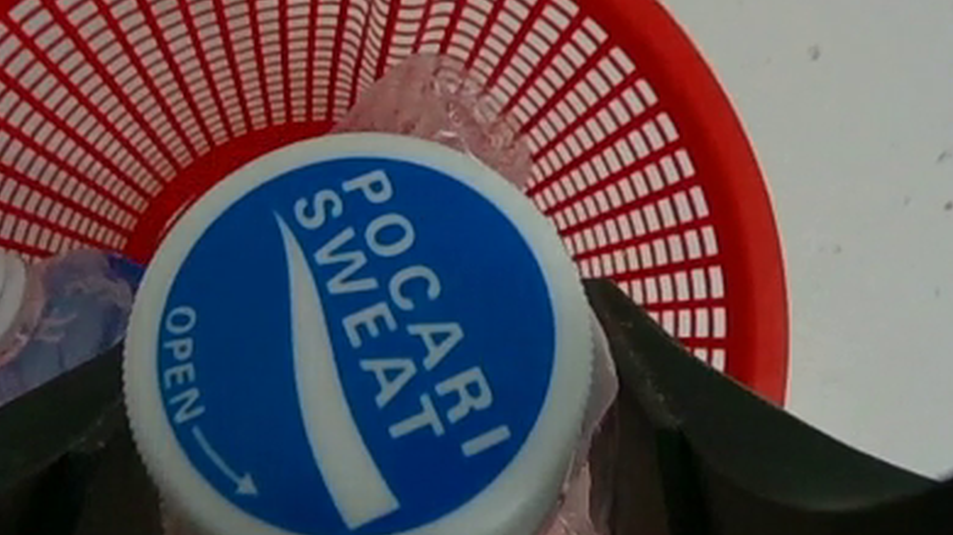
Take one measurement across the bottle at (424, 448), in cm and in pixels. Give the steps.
True span ≈ 3.7 cm
Edge pixels: (141, 456), (586, 445)
Span in the image = sqrt((586 - 141)^2 + (456 - 445)^2) = 445 px
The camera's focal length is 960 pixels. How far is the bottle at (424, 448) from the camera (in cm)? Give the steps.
Distance from the camera = focal length * true span / span in the image = 960 * 3.7 / 445 = 8.0 cm
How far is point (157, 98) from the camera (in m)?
0.353
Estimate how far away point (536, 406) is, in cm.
7.9
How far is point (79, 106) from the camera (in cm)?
31.9
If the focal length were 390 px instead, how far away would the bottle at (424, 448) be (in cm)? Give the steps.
Distance from the camera = focal length * true span / span in the image = 390 * 3.7 / 445 = 3.2 cm
